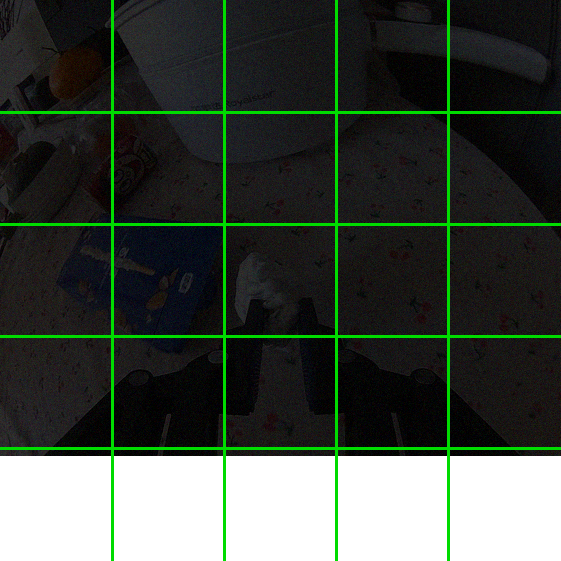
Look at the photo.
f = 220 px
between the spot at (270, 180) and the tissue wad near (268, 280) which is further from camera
The spot at (270, 180)
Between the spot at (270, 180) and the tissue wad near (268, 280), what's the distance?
~11.8 centimetres
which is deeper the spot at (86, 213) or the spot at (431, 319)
The spot at (86, 213)
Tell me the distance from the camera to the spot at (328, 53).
~14.8 centimetres
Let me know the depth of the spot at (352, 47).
~15.8 centimetres
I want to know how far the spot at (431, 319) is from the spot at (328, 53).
~19.0 centimetres
